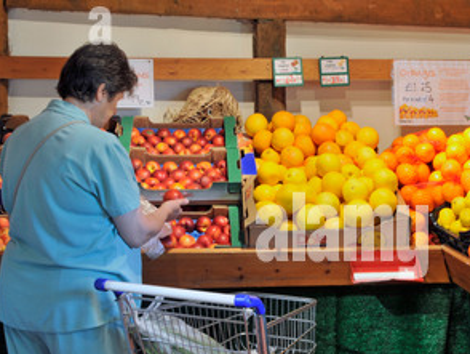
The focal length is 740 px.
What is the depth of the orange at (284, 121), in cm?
405.3
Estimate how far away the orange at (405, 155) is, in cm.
382.2
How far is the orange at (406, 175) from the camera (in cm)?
369.5
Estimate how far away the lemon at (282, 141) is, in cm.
393.2
